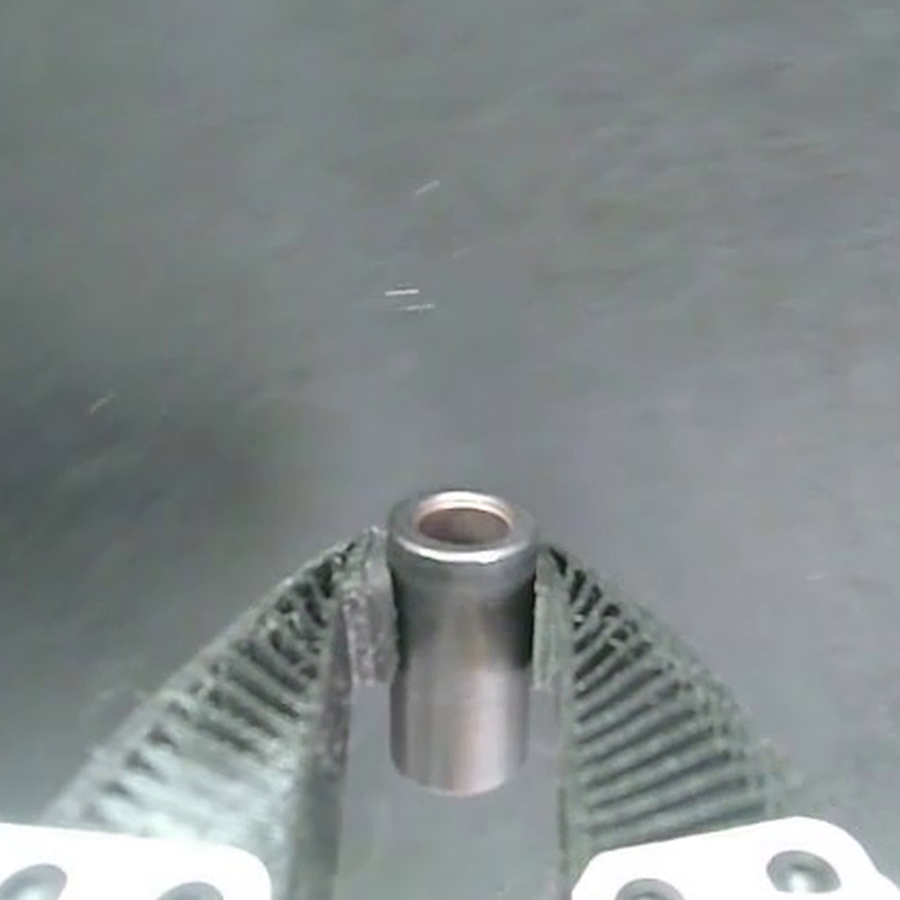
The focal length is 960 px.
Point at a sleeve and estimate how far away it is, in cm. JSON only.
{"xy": [460, 656], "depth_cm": 12.6}
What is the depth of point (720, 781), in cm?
8.9
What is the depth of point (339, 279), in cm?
21.3
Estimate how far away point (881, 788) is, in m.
0.23
